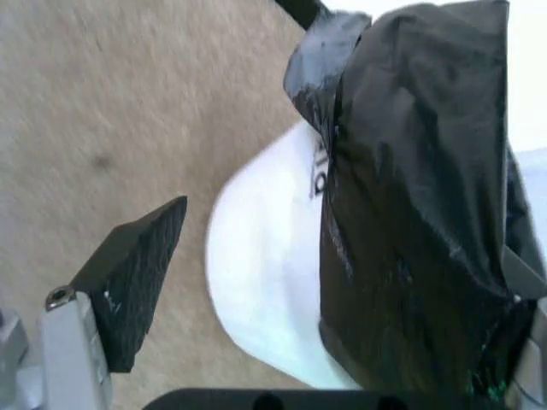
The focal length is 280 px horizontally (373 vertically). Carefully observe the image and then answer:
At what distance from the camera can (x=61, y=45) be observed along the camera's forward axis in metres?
0.28

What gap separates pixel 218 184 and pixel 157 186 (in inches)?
3.10

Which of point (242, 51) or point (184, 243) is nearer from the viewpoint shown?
point (184, 243)

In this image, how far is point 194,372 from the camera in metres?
0.32

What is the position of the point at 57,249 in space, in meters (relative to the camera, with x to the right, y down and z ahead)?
(-0.201, 0.027, 0.255)

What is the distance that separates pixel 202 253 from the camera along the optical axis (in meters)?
0.34

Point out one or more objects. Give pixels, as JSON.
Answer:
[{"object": "bag", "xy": [411, 213]}, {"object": "bin", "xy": [266, 282]}]

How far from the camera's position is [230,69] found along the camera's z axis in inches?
16.34

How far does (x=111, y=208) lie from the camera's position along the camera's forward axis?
0.29 metres

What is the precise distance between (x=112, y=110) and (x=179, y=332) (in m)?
0.20

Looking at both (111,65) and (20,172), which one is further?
(111,65)

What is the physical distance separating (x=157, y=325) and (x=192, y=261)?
0.212 ft

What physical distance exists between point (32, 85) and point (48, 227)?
4.06 inches

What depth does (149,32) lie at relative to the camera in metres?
0.34

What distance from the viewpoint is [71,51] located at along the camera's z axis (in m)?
0.28

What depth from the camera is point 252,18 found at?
0.46 m

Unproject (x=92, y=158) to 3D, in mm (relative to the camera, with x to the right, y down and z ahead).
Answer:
(-186, -40, 282)
